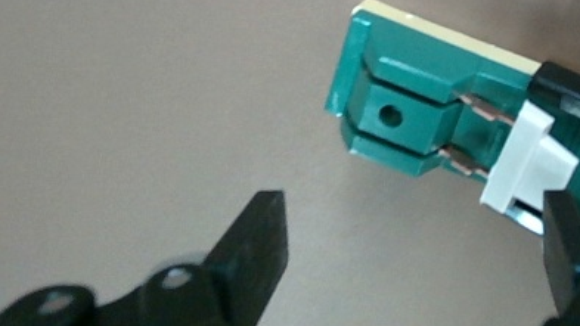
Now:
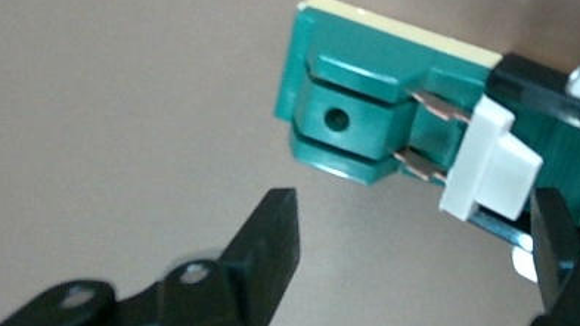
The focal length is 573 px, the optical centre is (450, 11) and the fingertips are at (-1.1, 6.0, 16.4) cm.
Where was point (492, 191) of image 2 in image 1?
[531, 187]
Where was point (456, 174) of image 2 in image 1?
[498, 171]
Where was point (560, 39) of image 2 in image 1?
out of view
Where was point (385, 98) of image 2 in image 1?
[437, 98]
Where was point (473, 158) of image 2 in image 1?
[515, 157]
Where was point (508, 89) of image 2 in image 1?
[548, 95]
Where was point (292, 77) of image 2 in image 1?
[345, 75]
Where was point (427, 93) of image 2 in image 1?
[473, 96]
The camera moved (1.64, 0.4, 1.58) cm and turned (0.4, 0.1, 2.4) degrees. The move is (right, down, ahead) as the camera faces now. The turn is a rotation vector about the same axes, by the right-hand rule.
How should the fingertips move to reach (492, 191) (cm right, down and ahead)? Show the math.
In image 1: (531, 187)
Lens distortion: small
With the camera's turn undone = (531, 187) rotated by (-0.4, -0.1, -2.4) degrees = (538, 188)
Parallax in x = 538 - 492 = 46 px
Pixels from centre = 538 - 450 = 88 px
Depth = (focal length * move right - pixels from centre * move ahead) / parallax = (573 * 1.64 - 88 * 1.58) / 46 = (939.72 - 139.04) / 46 = 800.68 / 46 = 17.4 cm
Right of the camera = (x - centre x) * depth / focal length = (492 - 450) * 17.4 / 573 = 1.3 cm
Down from the camera = (y - centre y) * depth / focal length = (191 - 11) * 17.4 / 573 = 5.5 cm
From the fingertips = (right, down, depth) - fingertips = (1.3, 5.5, 17.4) - (-1.1, 6.0, 16.4) = (2.4, -0.5, 1.0) cm
Between the fingers? maybe
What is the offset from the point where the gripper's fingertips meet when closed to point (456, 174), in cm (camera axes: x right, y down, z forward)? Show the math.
In image 1: (498, 171)
Lens distortion: small
With the camera's turn undone = (498, 171) rotated by (-0.4, -0.1, -2.4) degrees = (504, 173)
Parallax in x = 504 - 456 = 48 px
Pixels from centre = 504 - 450 = 54 px
Depth = (focal length * move right - pixels from centre * move ahead) / parallax = (573 * 1.64 - 54 * 1.58) / 48 = (939.72 - 85.32) / 48 = 854.4 / 48 = 17.8 cm
Right of the camera = (x - centre x) * depth / focal length = (456 - 450) * 17.8 / 573 = 0.2 cm
Down from the camera = (y - centre y) * depth / focal length = (174 - 11) * 17.8 / 573 = 5.1 cm
From the fingertips = (right, down, depth) - fingertips = (0.2, 5.1, 17.8) - (-1.1, 6.0, 16.4) = (1.3, -0.9, 1.4) cm
Between the fingers? no
